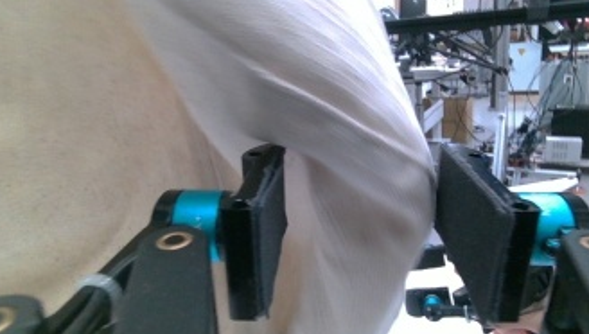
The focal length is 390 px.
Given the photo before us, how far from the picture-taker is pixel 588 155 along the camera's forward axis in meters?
2.576

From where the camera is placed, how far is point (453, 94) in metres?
3.328

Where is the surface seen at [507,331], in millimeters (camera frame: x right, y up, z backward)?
(197, -152, -348)

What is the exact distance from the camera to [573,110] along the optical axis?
2547mm

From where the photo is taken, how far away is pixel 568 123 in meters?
2.582

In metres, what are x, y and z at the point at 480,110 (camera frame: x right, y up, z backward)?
(1.643, 0.500, -3.309)

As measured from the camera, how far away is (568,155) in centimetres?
252.3

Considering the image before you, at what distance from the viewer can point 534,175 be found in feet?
8.050

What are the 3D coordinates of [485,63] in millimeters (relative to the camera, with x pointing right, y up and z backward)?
(918, 496, -1787)

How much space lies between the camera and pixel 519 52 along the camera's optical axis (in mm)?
3442

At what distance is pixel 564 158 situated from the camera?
2537mm

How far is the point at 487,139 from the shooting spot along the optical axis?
315.9 centimetres
